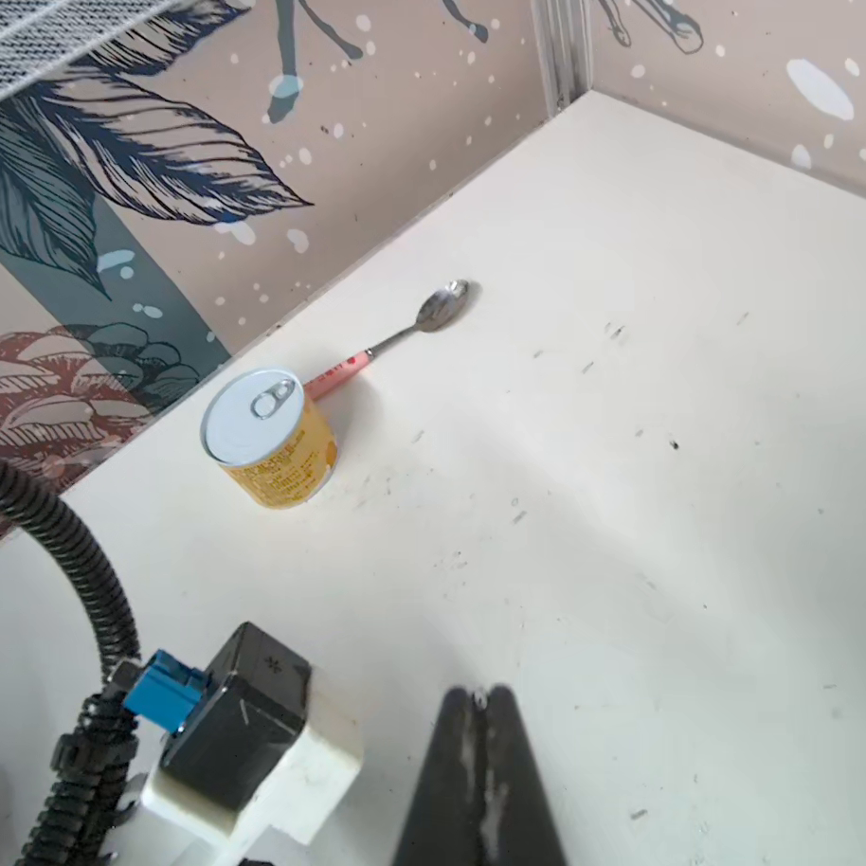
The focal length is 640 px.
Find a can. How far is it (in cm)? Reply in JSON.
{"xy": [265, 432], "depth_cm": 42.3}
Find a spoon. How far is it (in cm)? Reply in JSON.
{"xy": [442, 306], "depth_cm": 52.7}
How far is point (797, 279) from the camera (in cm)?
47.2
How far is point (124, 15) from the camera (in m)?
0.370
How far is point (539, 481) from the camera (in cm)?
42.3
